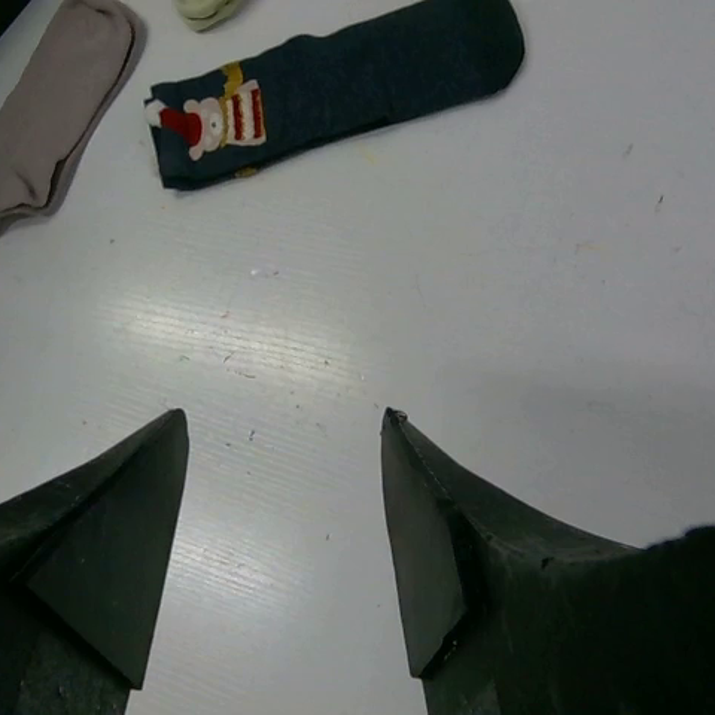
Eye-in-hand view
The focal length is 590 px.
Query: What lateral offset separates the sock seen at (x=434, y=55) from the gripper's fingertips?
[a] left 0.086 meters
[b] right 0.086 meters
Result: b
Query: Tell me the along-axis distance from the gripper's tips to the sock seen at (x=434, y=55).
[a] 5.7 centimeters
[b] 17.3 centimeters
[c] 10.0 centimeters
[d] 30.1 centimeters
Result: d
